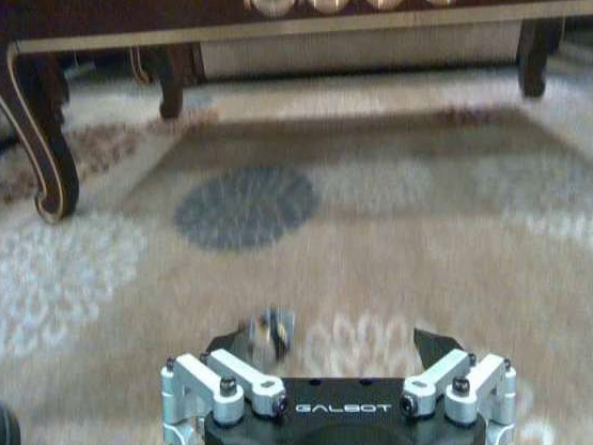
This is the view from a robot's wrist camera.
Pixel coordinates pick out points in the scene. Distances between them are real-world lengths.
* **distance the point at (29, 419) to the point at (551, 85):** 1.86 meters
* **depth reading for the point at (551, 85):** 1.43 meters
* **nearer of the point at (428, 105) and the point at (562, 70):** The point at (428, 105)
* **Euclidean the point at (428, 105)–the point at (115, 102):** 1.50 meters
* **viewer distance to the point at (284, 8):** 0.68 meters
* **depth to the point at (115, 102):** 1.79 meters
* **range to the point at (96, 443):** 0.45 meters
